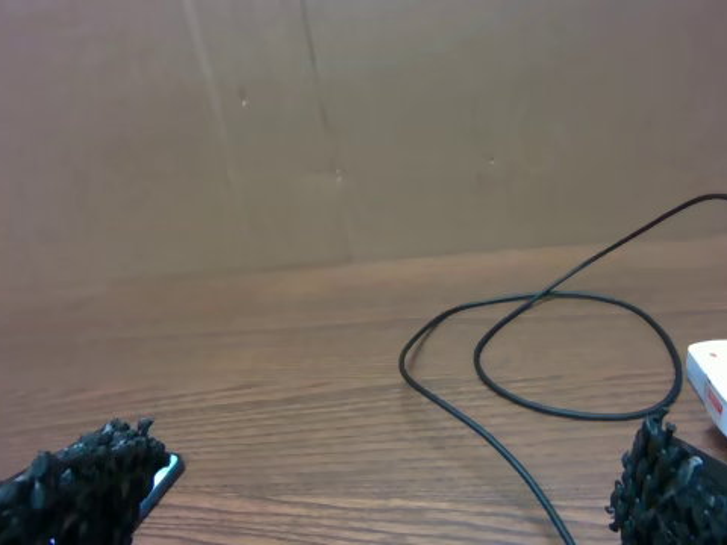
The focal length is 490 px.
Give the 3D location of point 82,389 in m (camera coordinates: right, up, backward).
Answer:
(-0.278, -0.116, -0.501)

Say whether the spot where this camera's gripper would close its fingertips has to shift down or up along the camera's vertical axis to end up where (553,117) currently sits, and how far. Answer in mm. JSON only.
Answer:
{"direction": "up", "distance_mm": 210}

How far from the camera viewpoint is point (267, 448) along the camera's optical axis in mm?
373

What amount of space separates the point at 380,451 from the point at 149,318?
402 millimetres

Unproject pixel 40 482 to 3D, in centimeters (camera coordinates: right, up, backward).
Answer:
(-4.4, -2.9, -6.9)

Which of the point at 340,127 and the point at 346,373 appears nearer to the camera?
the point at 346,373

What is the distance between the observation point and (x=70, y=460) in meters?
0.075

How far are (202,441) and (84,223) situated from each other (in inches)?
18.96

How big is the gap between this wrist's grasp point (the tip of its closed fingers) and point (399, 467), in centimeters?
25.6

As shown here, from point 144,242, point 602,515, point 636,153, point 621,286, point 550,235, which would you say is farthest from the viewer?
point 144,242

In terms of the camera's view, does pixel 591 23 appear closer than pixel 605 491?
No

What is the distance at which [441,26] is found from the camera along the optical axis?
1.733 ft

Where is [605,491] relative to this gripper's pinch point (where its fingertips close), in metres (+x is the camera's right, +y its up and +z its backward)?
(0.137, -0.094, -0.185)

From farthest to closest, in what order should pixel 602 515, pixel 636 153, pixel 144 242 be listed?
pixel 144 242 → pixel 636 153 → pixel 602 515

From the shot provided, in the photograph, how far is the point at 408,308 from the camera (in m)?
0.523

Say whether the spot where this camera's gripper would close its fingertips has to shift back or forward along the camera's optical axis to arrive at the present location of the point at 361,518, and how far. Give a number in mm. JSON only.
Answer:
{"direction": "forward", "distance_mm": 205}

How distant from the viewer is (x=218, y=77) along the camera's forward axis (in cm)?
60.3

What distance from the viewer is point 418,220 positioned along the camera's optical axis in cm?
62.2

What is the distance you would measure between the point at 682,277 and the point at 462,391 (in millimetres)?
271

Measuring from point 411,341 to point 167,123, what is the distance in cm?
43.2

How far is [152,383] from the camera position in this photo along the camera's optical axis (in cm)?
48.7

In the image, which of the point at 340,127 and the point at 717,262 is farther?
the point at 340,127

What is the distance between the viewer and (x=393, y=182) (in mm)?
609

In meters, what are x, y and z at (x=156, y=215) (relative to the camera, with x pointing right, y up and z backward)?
(-0.287, 0.079, -0.701)

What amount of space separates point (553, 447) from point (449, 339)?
0.503 ft

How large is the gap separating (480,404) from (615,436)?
0.310ft

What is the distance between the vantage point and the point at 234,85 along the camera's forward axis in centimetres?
60.3
